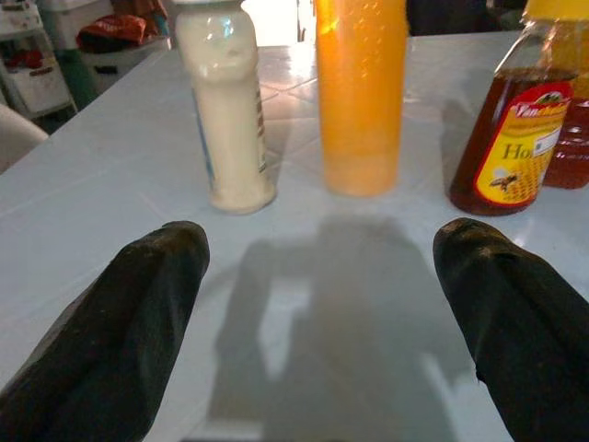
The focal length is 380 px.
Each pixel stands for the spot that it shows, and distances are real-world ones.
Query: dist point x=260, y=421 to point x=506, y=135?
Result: I'd say 0.188 metres.
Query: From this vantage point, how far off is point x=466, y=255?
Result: It's about 0.085 metres away.
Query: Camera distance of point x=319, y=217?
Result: Approximately 0.245 metres.
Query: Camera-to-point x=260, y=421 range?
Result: Maybe 0.140 metres.
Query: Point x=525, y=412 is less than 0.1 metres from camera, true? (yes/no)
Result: yes
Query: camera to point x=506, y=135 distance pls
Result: The depth is 0.205 metres.
